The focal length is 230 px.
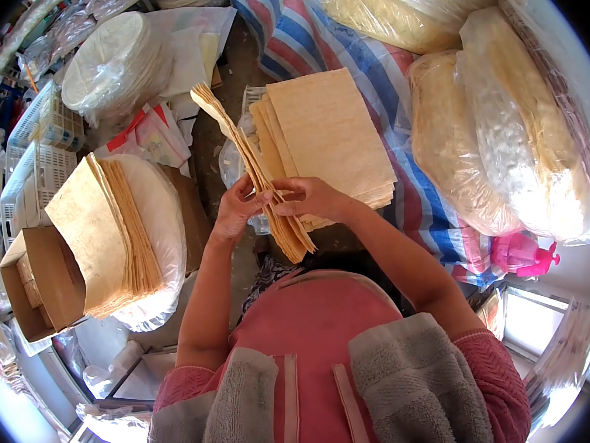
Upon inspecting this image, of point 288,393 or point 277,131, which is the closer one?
point 288,393

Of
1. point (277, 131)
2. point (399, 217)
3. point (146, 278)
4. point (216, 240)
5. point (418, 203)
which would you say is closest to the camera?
point (216, 240)

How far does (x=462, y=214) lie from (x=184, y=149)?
1209 mm

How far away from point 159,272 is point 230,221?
1.256ft

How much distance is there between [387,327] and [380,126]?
2.480 feet

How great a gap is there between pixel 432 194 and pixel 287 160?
50.7 cm

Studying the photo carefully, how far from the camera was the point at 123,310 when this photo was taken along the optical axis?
0.58 meters

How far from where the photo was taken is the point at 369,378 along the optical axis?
14.3 centimetres

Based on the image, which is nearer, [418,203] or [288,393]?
[288,393]

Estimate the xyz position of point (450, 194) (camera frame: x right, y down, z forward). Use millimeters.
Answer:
(446, -78, 540)

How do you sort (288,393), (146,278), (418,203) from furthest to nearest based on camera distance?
(418,203), (146,278), (288,393)

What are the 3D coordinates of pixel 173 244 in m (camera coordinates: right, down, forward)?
(-0.337, 0.063, 0.566)

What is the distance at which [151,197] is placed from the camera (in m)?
0.56

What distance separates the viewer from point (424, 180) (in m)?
0.68

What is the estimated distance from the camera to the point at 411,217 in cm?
87.2

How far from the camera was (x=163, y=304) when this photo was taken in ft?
2.06

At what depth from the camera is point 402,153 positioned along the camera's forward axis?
71.2 centimetres

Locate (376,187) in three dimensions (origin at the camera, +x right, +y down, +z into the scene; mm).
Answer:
(247, -104, 654)

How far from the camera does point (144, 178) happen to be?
56.4 cm

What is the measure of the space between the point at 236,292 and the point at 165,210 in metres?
1.01

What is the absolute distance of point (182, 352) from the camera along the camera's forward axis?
278mm

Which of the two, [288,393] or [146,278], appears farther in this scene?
[146,278]

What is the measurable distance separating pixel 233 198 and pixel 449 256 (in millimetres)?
807
